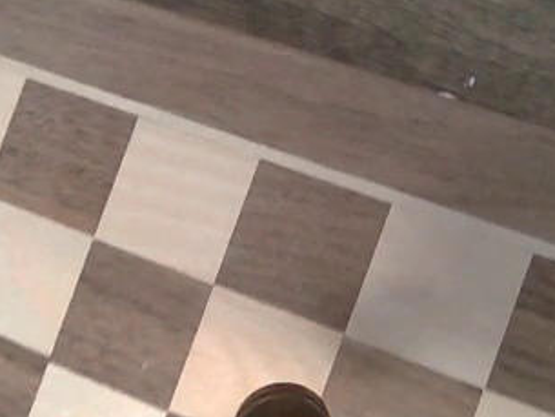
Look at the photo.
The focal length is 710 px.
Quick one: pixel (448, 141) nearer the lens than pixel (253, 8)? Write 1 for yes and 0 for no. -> 1
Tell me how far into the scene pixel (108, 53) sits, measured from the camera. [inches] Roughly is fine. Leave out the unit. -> 7
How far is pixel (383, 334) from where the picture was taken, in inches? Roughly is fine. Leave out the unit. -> 6
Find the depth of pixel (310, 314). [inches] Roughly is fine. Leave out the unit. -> 6
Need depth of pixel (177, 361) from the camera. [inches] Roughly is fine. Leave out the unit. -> 6
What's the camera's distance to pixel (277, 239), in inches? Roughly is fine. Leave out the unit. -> 6
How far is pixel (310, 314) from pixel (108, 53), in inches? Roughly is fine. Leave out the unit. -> 3
